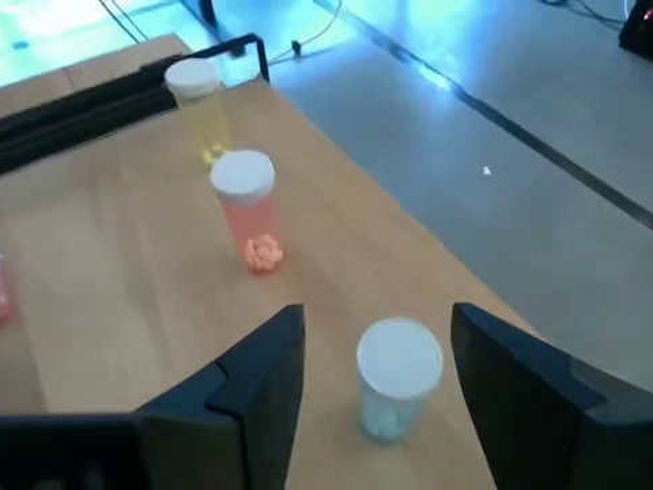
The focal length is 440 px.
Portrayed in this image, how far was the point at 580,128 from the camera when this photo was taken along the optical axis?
1.836 metres

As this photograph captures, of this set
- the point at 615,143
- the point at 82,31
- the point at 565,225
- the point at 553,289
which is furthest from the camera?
the point at 82,31

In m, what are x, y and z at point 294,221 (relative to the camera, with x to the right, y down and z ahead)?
(-0.018, -0.013, 0.249)

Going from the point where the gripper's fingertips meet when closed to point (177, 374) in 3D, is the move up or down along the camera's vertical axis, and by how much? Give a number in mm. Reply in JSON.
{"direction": "down", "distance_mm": 39}

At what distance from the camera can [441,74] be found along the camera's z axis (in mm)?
2116

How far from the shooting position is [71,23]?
2.484m

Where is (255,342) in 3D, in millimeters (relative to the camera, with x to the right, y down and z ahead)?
(-13, 18, 83)

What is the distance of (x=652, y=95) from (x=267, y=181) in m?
2.434

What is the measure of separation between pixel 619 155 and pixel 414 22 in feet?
4.331

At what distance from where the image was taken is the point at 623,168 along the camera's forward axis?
1685 millimetres

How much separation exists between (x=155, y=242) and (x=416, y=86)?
203.1 centimetres

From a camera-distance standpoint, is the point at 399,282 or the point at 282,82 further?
the point at 282,82

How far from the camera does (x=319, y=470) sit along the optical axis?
0.562 feet

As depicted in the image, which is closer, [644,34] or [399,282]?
[399,282]

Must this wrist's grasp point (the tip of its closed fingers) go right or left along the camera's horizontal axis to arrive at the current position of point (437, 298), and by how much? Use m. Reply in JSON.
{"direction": "right", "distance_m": 0.040}

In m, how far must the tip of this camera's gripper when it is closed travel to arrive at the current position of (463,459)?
0.099

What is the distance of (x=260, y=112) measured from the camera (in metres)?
0.311

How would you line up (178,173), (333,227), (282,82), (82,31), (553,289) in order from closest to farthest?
(333,227), (178,173), (553,289), (282,82), (82,31)

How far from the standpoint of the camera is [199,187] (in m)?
0.267

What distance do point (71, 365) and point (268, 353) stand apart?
16.5cm

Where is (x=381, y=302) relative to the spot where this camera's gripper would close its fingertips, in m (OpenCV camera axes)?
(0.012, 0.010, 0.107)

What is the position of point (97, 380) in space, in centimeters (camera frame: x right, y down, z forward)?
(-10.1, 6.0, 19.6)

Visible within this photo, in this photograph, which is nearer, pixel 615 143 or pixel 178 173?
pixel 178 173

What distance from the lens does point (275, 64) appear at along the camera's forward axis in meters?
2.194

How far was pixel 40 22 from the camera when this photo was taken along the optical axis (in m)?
2.503

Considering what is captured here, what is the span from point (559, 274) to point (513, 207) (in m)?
0.304

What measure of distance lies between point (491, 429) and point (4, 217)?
28.3cm
